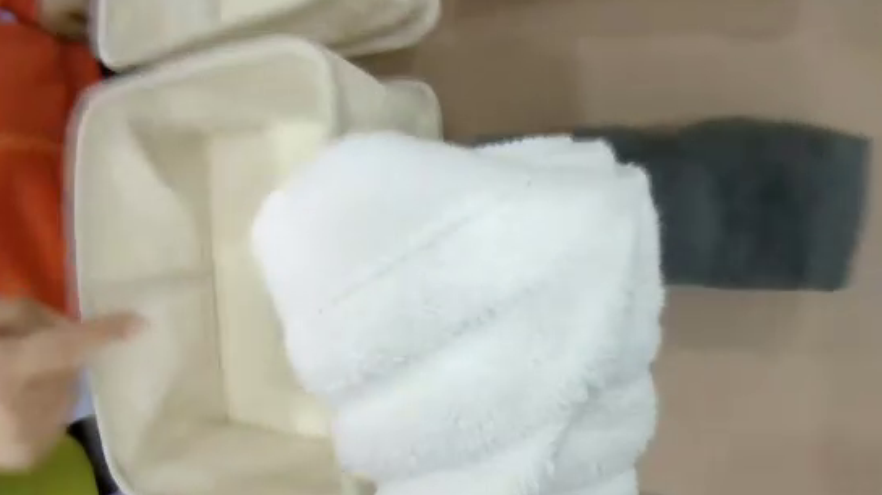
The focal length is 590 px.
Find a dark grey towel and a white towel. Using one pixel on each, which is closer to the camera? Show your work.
Dark grey towel: at (758, 198), depth ≈ 26.7 cm
White towel: at (466, 295), depth ≈ 8.9 cm
Depths: 8.9 < 26.7
Answer: white towel
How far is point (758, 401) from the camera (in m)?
0.354
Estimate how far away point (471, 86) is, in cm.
37.3
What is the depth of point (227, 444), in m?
0.425
